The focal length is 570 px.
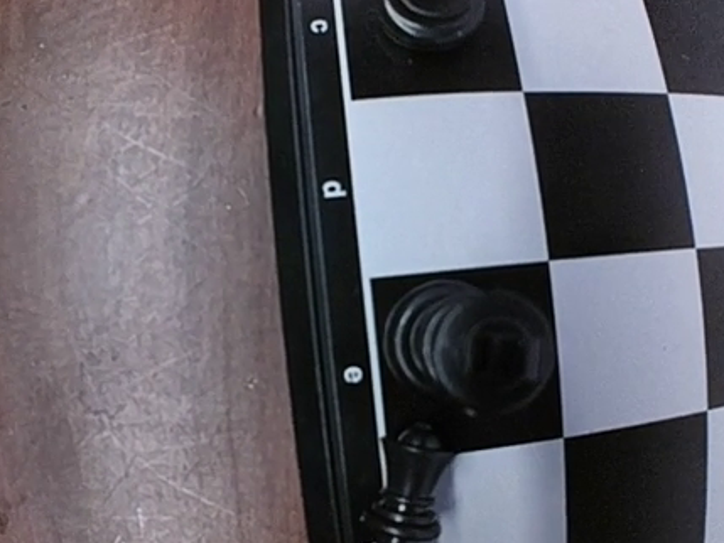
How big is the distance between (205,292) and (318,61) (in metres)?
0.050

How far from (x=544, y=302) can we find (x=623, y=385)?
2.2 cm

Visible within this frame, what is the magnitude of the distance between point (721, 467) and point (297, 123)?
105 millimetres

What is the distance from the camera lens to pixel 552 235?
0.318 ft

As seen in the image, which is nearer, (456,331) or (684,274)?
(456,331)

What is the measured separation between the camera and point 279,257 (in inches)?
3.84

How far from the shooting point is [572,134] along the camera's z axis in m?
0.099

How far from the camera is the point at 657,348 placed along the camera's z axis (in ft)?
0.314

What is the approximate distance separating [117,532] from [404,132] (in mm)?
101

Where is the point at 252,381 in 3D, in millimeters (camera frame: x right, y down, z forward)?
(-22, 22, 110)

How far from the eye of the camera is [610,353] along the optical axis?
0.313 ft

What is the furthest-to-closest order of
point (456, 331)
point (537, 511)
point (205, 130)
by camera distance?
1. point (205, 130)
2. point (537, 511)
3. point (456, 331)

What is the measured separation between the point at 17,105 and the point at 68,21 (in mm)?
23

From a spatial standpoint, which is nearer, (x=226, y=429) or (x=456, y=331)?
(x=456, y=331)

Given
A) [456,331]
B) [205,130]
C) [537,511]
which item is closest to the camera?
[456,331]

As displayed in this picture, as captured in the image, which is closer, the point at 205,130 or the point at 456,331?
the point at 456,331

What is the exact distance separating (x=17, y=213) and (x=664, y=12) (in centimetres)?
14.7

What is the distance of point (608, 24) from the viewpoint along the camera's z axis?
0.332 ft

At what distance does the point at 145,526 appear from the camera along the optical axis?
107mm

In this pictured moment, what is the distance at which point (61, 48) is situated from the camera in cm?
11.6

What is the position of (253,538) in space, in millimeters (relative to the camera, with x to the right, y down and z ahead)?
(-22, 55, 108)

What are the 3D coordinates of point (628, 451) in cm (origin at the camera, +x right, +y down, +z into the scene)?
(4.9, 3.3, 9.4)

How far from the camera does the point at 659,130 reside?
9.9 cm
